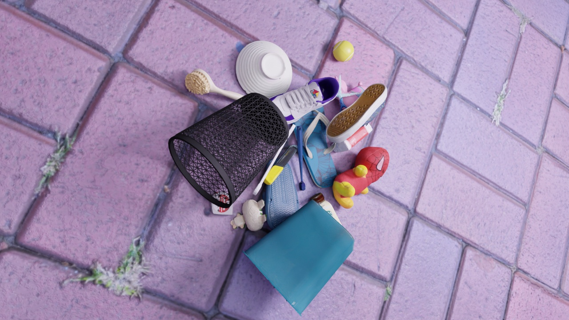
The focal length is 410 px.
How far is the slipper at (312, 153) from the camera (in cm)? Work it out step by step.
Edges: (313, 110), (320, 187)
Physical size parallel to the image plane ≈ 23.0 cm
Size in the image = √((320 - 313)² + (187 - 110)²) = 77 px
Depth = focal length · physical size / size in the image = 410 · 23.0 / 77 = 122.5 cm
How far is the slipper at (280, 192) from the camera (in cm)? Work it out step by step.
Edges: (288, 163), (270, 229)
Physical size parallel to the image plane ≈ 19.2 cm
Size in the image = √((288 - 270)² + (229 - 163)²) = 68 px
Depth = focal length · physical size / size in the image = 410 · 19.2 / 68 = 115.8 cm
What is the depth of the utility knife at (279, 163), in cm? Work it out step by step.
Edges: (294, 145), (265, 184)
Physical size parallel to the image plane ≈ 13.7 cm
Size in the image = √((294 - 265)² + (184 - 145)²) = 49 px
Depth = focal length · physical size / size in the image = 410 · 13.7 / 49 = 114.6 cm
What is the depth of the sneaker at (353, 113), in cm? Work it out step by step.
Edges: (328, 138), (386, 88)
Physical size parallel to the image plane ≈ 22.6 cm
Size in the image = √((386 - 328)² + (138 - 88)²) = 77 px
Depth = focal length · physical size / size in the image = 410 · 22.6 / 77 = 120.3 cm
